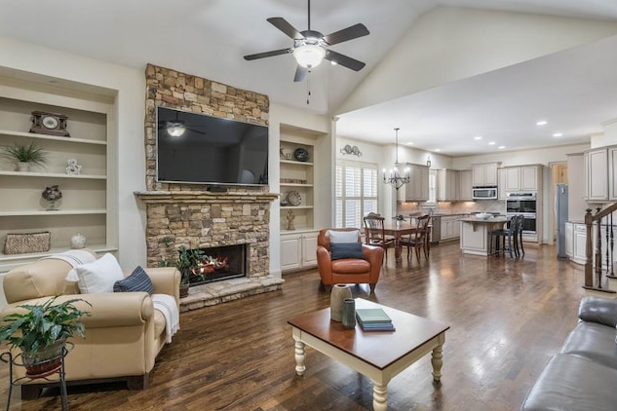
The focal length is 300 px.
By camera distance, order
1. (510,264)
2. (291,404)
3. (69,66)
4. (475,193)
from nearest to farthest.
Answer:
(291,404) < (69,66) < (510,264) < (475,193)

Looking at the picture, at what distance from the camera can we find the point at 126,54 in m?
3.63

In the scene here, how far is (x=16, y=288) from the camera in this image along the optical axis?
2.09 meters

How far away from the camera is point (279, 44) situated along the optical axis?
4175 millimetres

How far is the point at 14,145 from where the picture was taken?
140 inches

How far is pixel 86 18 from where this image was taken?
3.20 m

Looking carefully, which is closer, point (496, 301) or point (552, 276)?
point (496, 301)

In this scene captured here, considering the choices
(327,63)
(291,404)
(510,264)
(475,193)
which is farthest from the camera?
(475,193)

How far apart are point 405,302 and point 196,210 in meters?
3.13

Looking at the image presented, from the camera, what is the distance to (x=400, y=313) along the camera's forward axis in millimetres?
2511

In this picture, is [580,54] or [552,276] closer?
[580,54]

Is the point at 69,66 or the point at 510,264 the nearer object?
the point at 69,66

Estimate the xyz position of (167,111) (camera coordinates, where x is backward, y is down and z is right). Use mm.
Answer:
(-3950, -1234, -1851)

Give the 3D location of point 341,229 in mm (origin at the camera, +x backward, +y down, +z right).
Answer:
(-4873, 384, 536)

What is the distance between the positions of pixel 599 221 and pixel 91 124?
22.2 ft

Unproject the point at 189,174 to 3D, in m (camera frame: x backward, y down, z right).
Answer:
(-4.17, -0.43, -1.64)

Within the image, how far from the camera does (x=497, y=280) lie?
200 inches

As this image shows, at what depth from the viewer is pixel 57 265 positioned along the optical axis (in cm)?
238

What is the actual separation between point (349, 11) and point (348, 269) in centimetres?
352

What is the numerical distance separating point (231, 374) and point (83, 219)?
3.06 m

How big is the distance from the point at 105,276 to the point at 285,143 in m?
4.26

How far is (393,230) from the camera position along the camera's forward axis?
6.19m

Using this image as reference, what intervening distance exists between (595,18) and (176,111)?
193 inches
